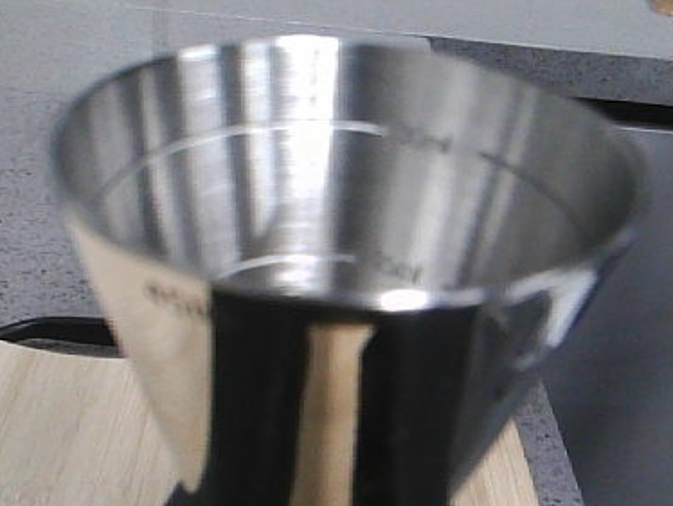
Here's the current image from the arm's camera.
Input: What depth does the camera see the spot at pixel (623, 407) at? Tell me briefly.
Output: From the viewpoint of this photo, the spot at pixel (623, 407) is 96.0 cm away.
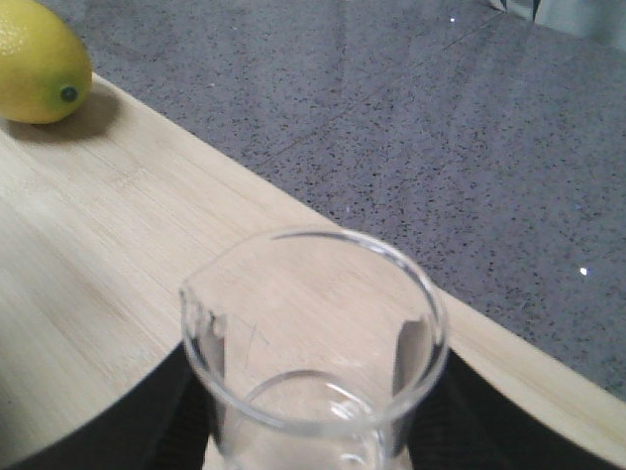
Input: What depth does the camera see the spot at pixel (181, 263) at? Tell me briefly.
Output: From the viewpoint of this photo, the spot at pixel (181, 263) is 21.7 cm away.
